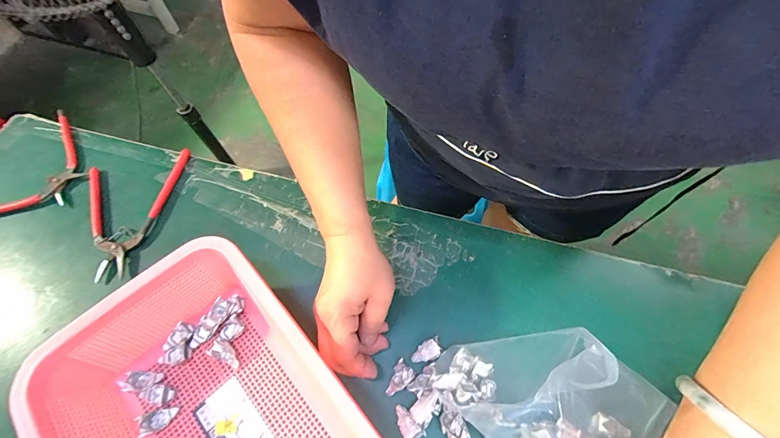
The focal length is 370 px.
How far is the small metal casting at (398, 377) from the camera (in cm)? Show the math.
Edges: (410, 366), (385, 392)
True span across the line of sight: about 3.2 cm
Span in pixels = sqrt((410 - 385)^2 + (392 - 366)^2) = 36 px
Depth = focal length * true span / span in pixels = 370 * 3.2 / 36 = 32.9 cm
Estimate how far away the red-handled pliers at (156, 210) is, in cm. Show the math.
Edges: (96, 168), (96, 283)
True span across the line of sight: about 12.9 cm
Span in pixels = 283 - 168 = 115 px
Depth = focal length * true span / span in pixels = 370 * 12.9 / 115 = 41.5 cm
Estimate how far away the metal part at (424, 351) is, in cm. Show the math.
Edges: (411, 360), (441, 347)
True span across the line of sight: about 3.1 cm
Span in pixels = sqrt((441 - 411)^2 + (360 - 347)^2) = 33 px
Depth = focal length * true span / span in pixels = 370 * 3.1 / 33 = 34.8 cm
